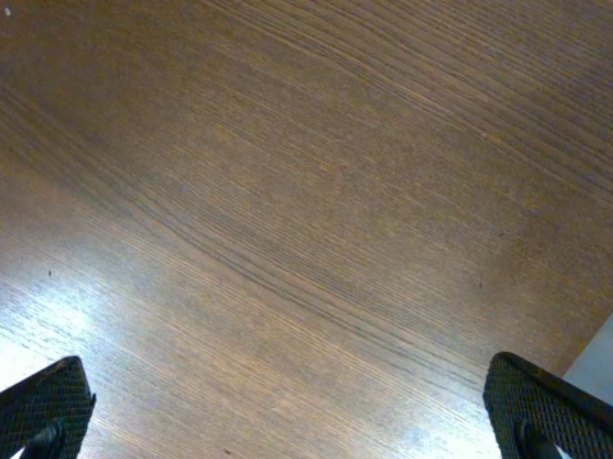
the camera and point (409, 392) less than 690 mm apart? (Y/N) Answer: Y
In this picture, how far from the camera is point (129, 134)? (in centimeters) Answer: Estimated at 30.7 cm.
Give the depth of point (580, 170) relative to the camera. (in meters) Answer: It's roughly 0.276 m from the lens.
